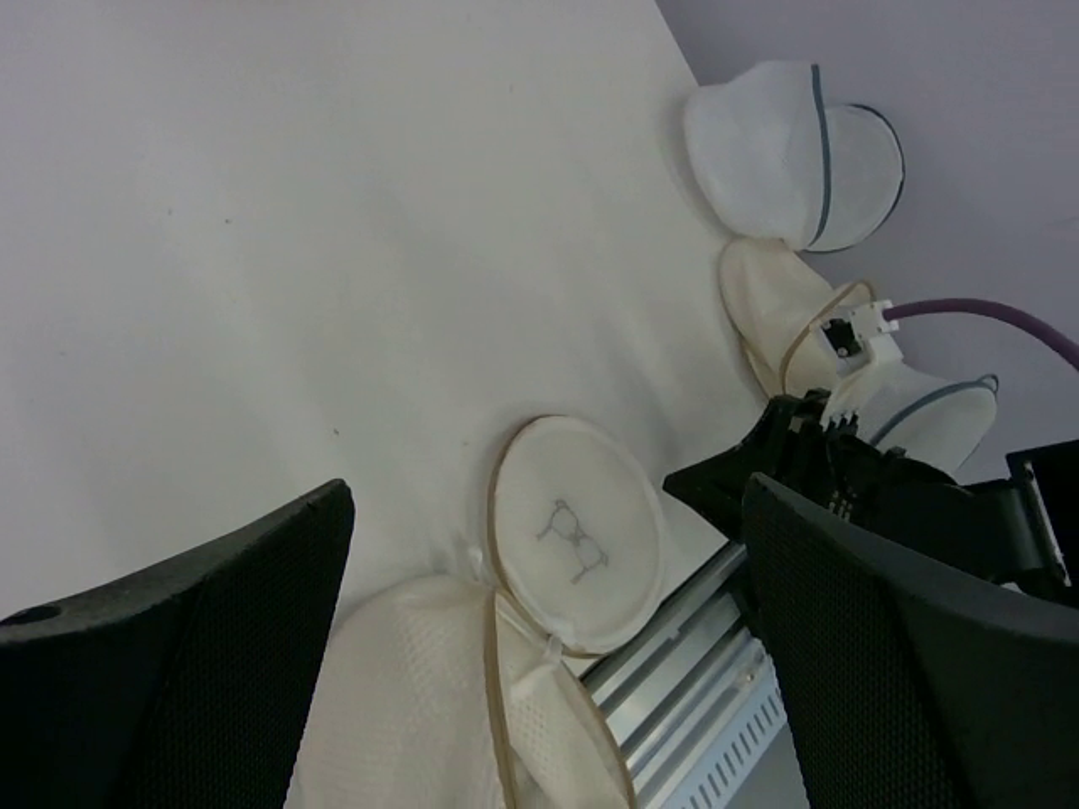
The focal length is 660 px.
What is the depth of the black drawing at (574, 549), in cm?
46.0
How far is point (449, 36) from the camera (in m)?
0.53
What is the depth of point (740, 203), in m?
0.64
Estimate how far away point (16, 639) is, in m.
0.06
